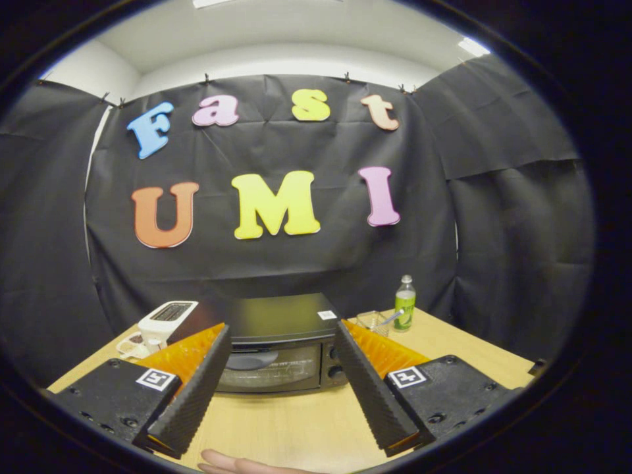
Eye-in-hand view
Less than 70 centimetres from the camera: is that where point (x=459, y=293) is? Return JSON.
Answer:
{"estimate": false}
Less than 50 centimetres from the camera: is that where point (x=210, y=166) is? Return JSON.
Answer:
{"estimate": false}
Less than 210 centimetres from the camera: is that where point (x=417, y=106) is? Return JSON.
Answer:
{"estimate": true}
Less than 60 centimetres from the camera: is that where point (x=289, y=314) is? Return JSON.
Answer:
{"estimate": true}
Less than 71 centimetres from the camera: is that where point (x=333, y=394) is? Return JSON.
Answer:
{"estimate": true}
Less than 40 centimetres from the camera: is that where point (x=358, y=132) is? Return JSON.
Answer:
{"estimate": false}
